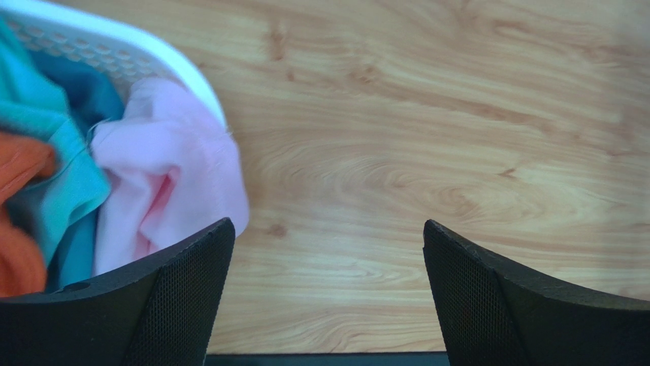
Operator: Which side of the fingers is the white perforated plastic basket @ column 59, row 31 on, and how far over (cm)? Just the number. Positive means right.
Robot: -15.6
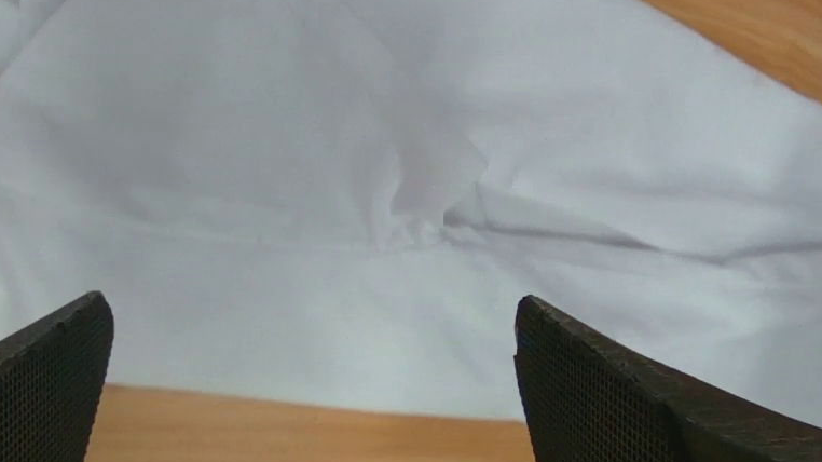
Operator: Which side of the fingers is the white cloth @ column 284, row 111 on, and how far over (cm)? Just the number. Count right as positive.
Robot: -1.3
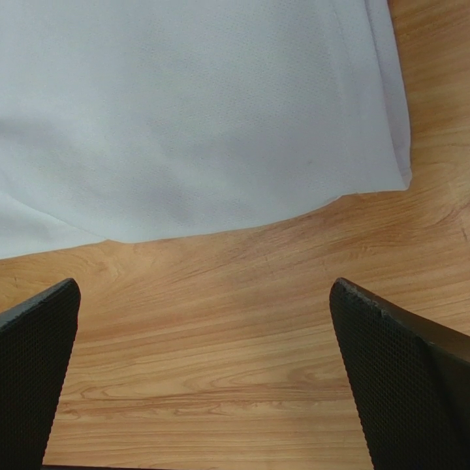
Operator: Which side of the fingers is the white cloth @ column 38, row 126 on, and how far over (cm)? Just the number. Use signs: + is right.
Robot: -10.2
